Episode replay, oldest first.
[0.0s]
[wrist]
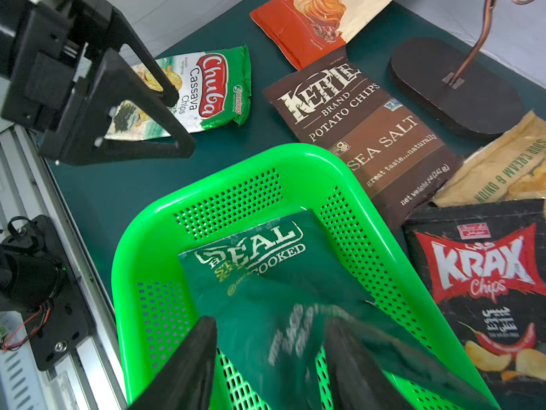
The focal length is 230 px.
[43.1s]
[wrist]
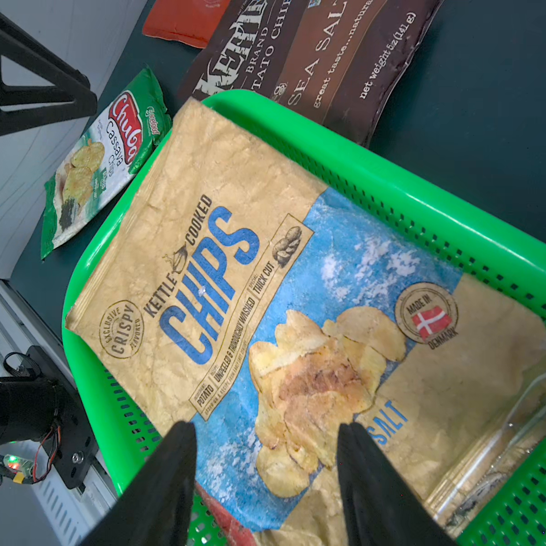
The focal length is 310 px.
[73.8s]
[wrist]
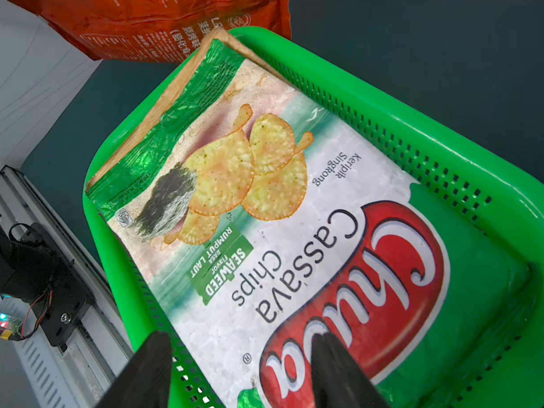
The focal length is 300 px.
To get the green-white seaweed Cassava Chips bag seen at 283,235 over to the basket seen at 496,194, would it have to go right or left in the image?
right

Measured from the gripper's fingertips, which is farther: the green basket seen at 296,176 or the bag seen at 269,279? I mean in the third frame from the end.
green basket

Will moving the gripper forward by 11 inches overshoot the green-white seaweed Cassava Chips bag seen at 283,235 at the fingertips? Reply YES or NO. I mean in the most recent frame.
YES

